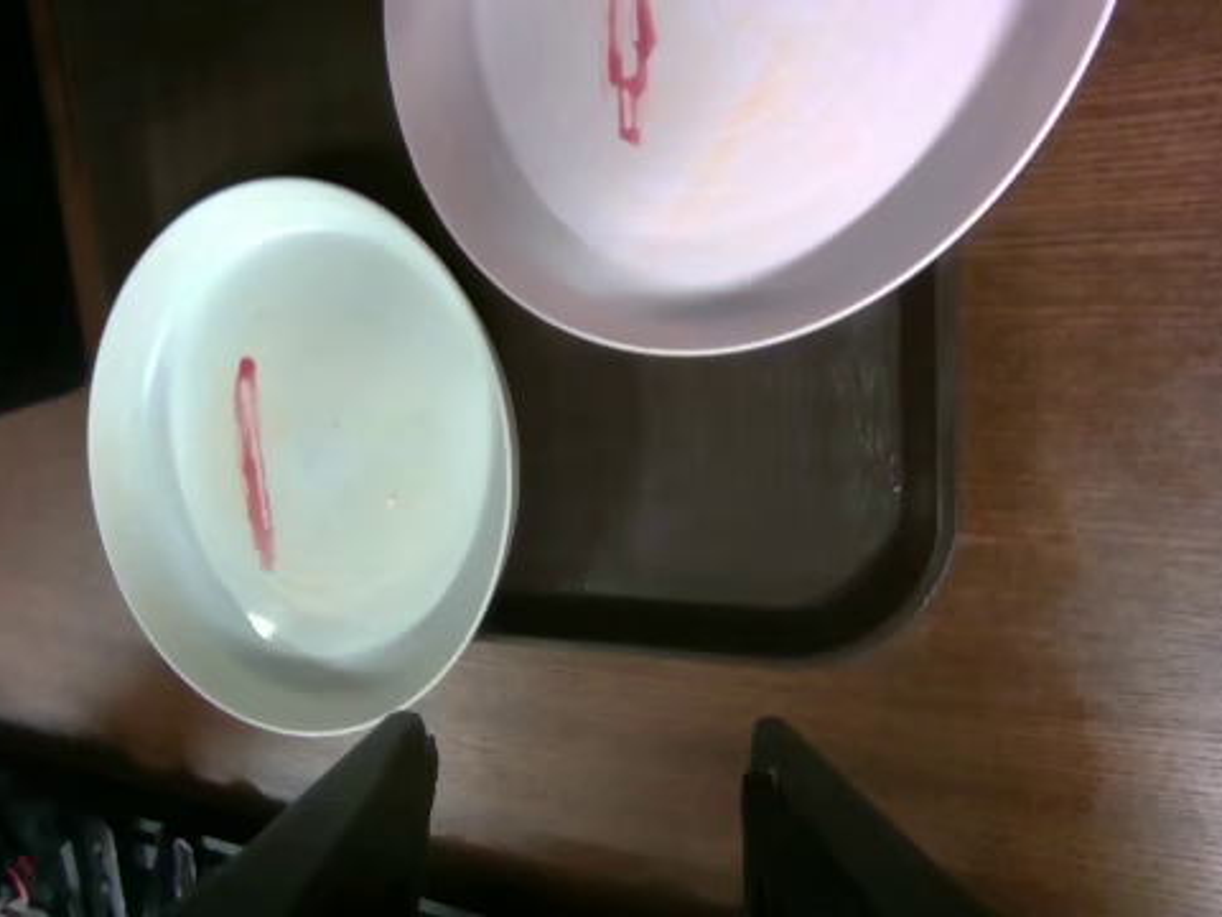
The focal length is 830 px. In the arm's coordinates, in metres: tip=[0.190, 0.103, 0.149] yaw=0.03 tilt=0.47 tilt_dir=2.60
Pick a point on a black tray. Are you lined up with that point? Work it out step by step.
Black tray: at (737, 531)
Spot straight below the gripper: (803, 485)
Gap right in the image ≈ -0.019 m
Gap up in the image ≈ -0.015 m
Image right, in the arm's axes = (cos(yaw), sin(yaw)) = (cos(0.03), sin(0.03)) = (1.000, 0.030)
Image up, in the arm's axes = (-sin(yaw), cos(yaw)) = (-0.030, 1.000)
Move = gap right * image right + gap up * image up = -0.019 * (1.000, 0.030) + (-0.015) * (-0.030, 1.000) = (-0.019, -0.016) m
Target = tip + move = (0.190, 0.103) + (-0.019, -0.016) = (0.171, 0.087) m
Length of the move = sqrt((-0.019)^2 + (-0.016)^2) = 0.025 m
Lined up (within 0.02 m)? 0.025 >= 0.02, so no
